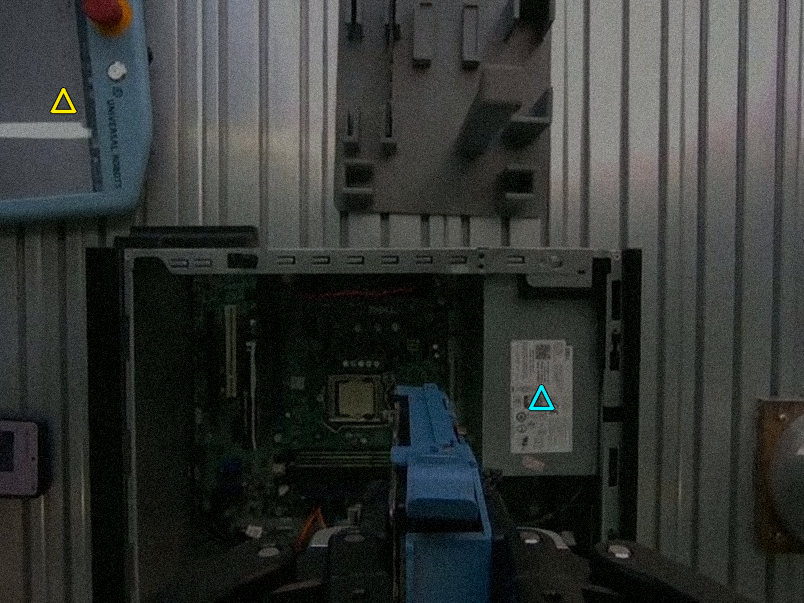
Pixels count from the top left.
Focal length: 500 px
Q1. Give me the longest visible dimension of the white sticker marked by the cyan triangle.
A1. Around 3.1 in, longest side.

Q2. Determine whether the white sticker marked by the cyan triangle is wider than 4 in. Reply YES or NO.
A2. NO

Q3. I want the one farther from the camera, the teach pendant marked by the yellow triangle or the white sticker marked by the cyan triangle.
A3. The teach pendant is further away.

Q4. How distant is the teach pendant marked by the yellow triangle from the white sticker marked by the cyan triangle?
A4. It's about 19.1 in.

